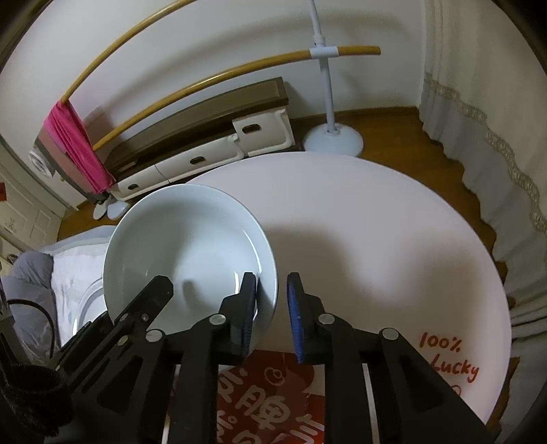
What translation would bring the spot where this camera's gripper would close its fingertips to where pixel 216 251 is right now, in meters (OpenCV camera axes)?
(-0.041, -0.017, 0.023)

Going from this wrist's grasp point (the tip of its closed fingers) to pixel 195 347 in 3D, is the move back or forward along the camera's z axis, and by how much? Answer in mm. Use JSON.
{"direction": "back", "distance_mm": 69}

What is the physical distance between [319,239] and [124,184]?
1.540 meters

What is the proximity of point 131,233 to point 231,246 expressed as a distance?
0.084 meters

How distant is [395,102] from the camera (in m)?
1.144

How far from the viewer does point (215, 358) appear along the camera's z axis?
0.064 meters

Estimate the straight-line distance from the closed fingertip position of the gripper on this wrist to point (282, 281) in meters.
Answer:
0.066

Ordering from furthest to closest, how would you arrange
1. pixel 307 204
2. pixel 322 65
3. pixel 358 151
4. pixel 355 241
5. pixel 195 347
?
1. pixel 358 151
2. pixel 322 65
3. pixel 307 204
4. pixel 355 241
5. pixel 195 347

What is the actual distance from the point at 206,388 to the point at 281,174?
0.235 m

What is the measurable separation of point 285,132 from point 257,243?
105.8 centimetres

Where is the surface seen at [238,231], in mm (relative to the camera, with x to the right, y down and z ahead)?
(-20, 4, 136)

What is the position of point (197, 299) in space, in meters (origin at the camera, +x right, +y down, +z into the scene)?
(-0.056, 0.058, 0.151)

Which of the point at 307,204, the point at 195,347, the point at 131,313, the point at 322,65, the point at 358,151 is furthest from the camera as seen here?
the point at 358,151

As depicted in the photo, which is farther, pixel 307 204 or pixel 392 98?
pixel 392 98

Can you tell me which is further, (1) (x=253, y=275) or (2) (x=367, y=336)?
(1) (x=253, y=275)

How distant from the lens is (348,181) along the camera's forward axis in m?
0.219

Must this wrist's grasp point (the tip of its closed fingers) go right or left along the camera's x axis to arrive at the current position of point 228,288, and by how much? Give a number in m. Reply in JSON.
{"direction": "left", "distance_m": 0.031}

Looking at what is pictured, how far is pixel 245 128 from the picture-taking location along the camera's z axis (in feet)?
3.316

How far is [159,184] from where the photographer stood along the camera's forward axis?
1.296 metres

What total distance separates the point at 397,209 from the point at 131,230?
247 mm

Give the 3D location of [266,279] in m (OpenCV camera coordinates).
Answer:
(-0.002, 0.029, 0.110)

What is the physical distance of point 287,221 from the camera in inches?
8.62

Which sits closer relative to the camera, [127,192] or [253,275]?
[253,275]

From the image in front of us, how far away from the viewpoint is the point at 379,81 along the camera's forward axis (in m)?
1.018

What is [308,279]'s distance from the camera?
0.186m

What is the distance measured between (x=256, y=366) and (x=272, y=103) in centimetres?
105.3

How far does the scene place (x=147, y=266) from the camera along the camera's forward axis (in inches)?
6.07
